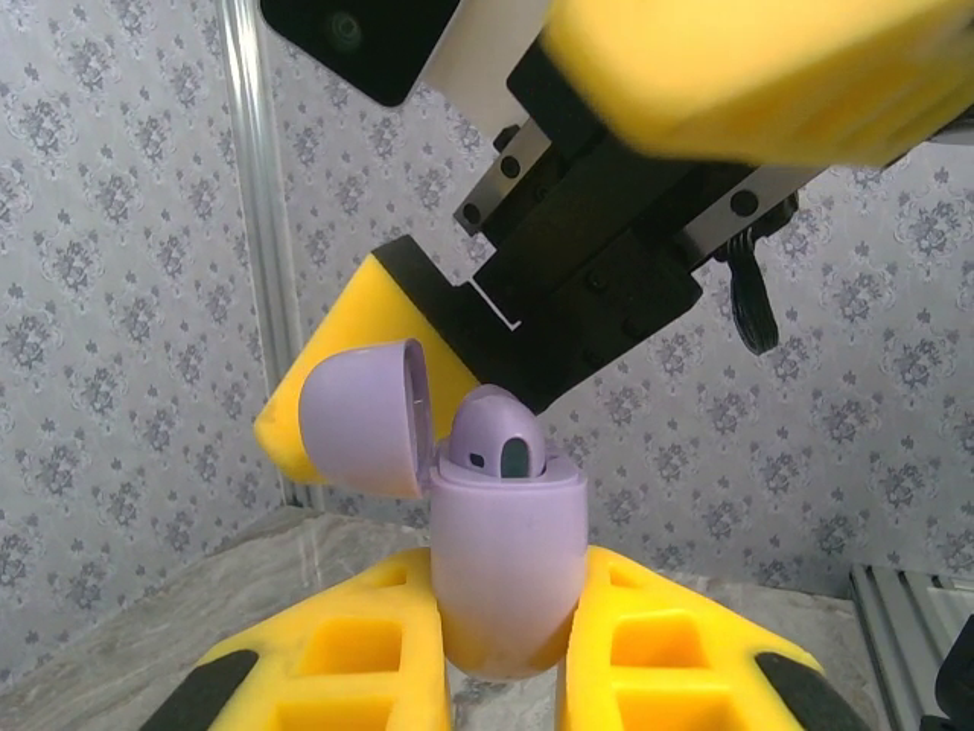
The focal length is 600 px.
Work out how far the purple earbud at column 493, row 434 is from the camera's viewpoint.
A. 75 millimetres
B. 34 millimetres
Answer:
A. 75 millimetres
